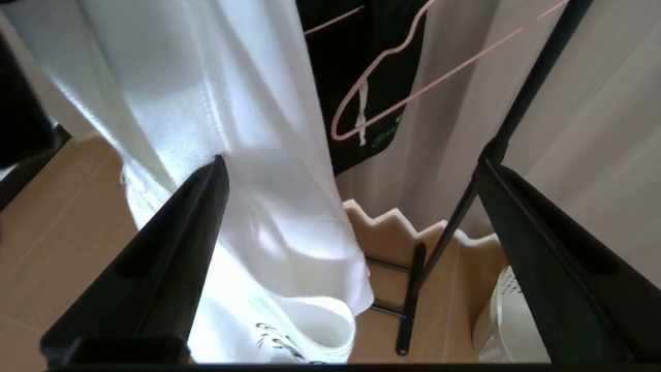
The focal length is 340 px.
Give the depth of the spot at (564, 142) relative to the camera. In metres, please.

It's 0.777 metres away.

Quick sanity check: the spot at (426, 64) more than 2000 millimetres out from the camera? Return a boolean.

False

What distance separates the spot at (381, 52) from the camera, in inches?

Roughly 19.9 inches.

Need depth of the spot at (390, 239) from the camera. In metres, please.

The spot at (390, 239) sits about 1.341 metres away.

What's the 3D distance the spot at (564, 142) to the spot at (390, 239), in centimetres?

Somewhere around 71.4 centimetres.

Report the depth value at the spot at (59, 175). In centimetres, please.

I'd say 159.7 centimetres.

